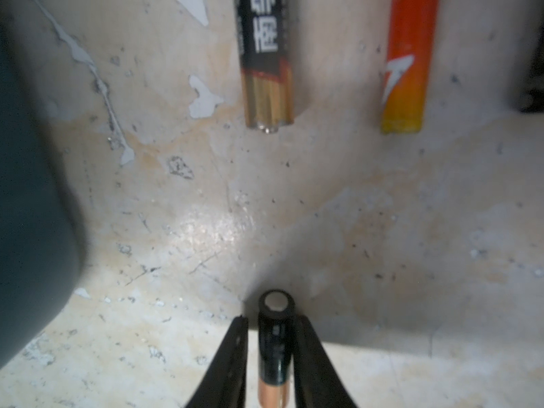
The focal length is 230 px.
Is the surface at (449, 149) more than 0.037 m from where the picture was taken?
Yes.
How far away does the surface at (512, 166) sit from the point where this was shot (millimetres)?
Approximately 71 mm.
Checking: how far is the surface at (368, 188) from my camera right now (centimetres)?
It's about 8 cm away.
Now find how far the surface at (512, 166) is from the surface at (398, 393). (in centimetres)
It's about 9 cm.
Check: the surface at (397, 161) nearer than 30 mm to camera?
No.
